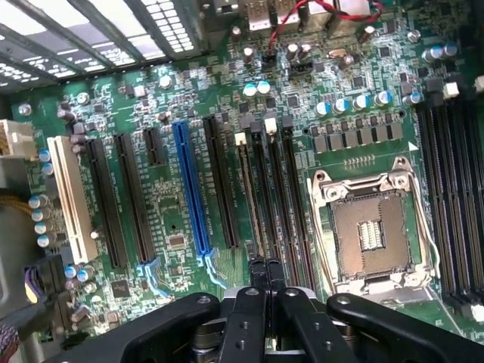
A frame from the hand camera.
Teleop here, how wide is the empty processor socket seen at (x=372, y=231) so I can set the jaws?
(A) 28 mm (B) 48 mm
B
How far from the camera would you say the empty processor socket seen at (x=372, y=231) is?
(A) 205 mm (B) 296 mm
A
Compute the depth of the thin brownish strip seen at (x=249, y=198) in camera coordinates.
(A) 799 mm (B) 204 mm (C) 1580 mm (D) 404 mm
B
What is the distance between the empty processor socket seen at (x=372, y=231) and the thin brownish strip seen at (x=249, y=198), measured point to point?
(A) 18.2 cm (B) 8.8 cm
B
